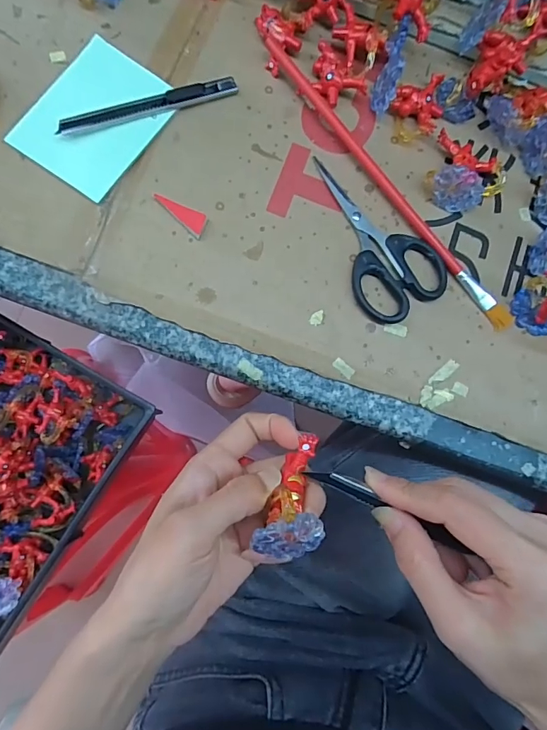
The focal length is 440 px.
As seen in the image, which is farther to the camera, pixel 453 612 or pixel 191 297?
pixel 191 297

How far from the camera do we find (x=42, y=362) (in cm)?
50.3

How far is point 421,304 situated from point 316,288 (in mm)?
76

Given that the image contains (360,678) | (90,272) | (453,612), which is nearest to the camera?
(453,612)

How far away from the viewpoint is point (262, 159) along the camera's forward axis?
0.312 meters

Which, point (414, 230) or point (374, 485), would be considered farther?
point (414, 230)

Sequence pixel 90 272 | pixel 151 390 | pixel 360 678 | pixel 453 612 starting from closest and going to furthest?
pixel 453 612
pixel 90 272
pixel 360 678
pixel 151 390

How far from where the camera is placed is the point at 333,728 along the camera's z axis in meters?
0.289

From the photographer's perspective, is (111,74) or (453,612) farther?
(111,74)

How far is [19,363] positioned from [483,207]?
1.600 feet

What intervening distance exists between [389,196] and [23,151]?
9.93 inches

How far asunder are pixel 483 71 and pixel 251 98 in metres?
0.161

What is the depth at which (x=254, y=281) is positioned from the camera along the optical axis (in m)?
0.297

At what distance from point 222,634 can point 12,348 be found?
1.239ft

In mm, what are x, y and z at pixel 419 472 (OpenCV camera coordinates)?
(121, 89, 361)

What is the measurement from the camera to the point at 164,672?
0.356m

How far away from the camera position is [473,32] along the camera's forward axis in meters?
0.314

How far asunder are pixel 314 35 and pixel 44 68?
20.0 cm

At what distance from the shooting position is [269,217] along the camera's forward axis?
0.306 meters

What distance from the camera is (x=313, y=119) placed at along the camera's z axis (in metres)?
0.322

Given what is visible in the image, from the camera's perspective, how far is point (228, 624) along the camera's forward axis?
1.132 ft

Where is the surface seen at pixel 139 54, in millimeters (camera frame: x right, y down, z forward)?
(-95, -220, 311)

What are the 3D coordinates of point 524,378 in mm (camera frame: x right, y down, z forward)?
(175, 10, 305)
